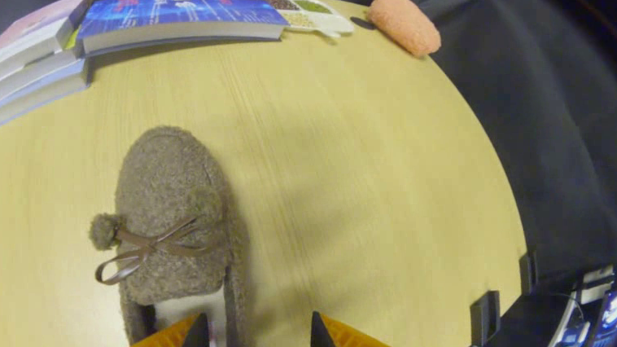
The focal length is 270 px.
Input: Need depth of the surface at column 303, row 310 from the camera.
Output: Around 19.3 centimeters.
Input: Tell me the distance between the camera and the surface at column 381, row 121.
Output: Around 33.2 centimeters.
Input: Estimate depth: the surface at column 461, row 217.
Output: Around 30.5 centimeters.
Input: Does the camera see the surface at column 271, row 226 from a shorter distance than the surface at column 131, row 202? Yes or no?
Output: No.
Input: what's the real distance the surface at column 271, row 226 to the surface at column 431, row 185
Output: Around 20.9 centimeters.
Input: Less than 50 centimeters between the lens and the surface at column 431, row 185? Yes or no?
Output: Yes.
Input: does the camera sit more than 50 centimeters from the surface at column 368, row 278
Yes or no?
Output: No.
